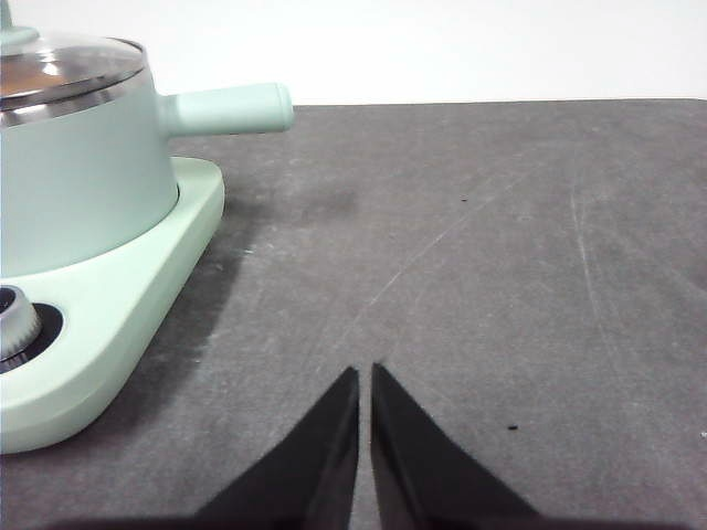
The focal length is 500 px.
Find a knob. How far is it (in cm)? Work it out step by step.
Position in the image: (20, 325)
Endpoints: (20, 290), (20, 351)
Apparent size = 351 - 290 = 61 px
Actual size ≈ 2.7 cm
Distance = focal length × actual size / apparent size = 500 × 2.7 / 61 = 22.1 cm
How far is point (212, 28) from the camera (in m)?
0.645
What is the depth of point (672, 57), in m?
0.653
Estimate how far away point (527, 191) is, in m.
0.461
